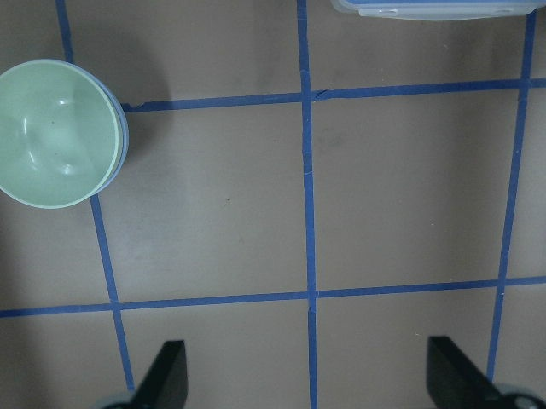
How does the arm need to move the fingertips, in the gripper frame, to reach the green bowl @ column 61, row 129? Report lengths in millimeters. Positive means right and up and forward. (-238, +107, +272)
